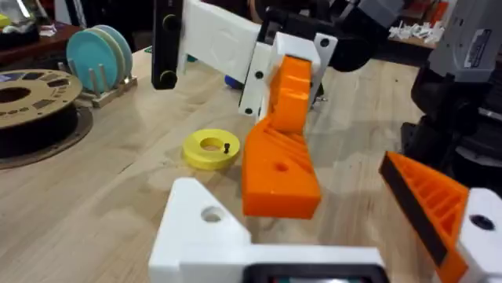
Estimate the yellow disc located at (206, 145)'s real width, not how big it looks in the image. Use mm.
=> 85 mm
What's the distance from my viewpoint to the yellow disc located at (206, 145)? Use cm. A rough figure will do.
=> 47 cm
